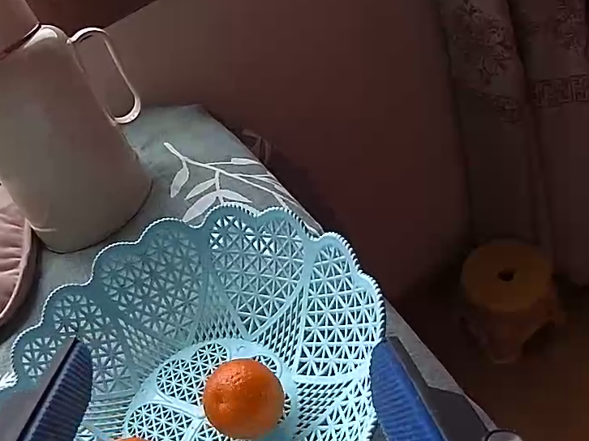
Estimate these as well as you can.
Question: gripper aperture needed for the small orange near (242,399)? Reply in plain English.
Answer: Edge to edge, the small orange near (242,399) spans 1.5 inches.

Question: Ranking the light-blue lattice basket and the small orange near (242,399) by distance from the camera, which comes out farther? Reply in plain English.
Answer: When the light-blue lattice basket and the small orange near (242,399) are compared by camera distance, the farther is the light-blue lattice basket.

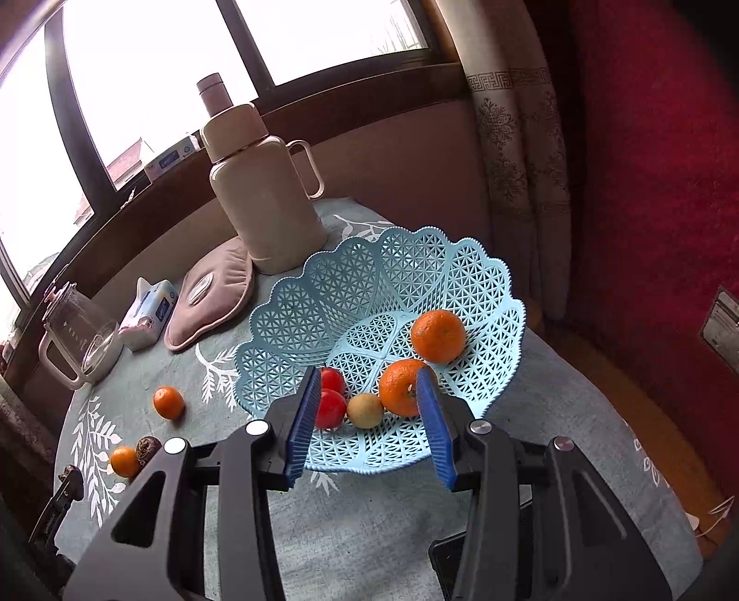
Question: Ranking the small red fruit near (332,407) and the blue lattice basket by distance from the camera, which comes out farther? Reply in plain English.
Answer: When the small red fruit near (332,407) and the blue lattice basket are compared by camera distance, the farther is the blue lattice basket.

